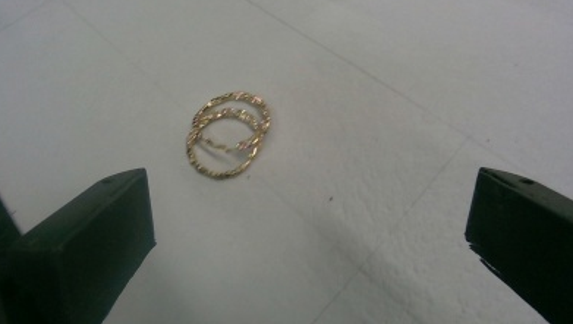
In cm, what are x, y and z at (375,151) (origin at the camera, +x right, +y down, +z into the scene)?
(4.8, -0.6, 17.3)

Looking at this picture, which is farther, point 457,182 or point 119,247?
point 457,182

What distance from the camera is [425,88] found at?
0.187 metres

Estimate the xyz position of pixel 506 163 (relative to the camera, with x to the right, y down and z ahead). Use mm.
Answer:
(113, 1, 165)

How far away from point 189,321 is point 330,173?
0.099 metres

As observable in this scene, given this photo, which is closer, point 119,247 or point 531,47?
point 119,247

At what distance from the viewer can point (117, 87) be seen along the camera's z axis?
205mm

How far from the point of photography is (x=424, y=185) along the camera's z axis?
0.163 m

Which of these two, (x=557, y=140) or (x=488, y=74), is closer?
(x=557, y=140)

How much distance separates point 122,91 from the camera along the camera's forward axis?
0.204m

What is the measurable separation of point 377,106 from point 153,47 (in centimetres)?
15.6

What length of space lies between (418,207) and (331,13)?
0.464 feet

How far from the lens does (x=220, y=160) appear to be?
178mm

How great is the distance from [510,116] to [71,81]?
27.2 centimetres

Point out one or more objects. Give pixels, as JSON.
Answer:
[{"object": "gold rings", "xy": [222, 140]}]

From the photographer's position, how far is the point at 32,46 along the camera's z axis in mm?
226

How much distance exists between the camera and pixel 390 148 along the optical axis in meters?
0.173

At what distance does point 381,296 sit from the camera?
144mm
